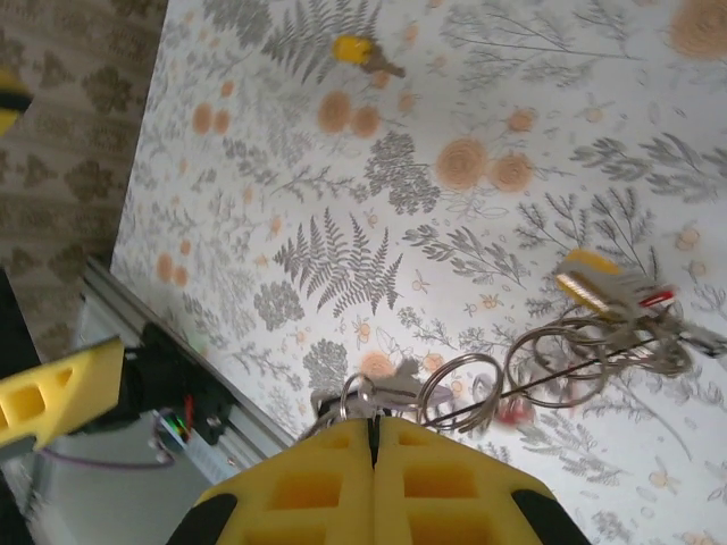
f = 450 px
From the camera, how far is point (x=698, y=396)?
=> 262 mm
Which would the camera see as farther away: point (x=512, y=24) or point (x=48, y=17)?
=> point (x=48, y=17)
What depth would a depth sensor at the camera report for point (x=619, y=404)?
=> 286 mm
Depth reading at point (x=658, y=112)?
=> 275 mm
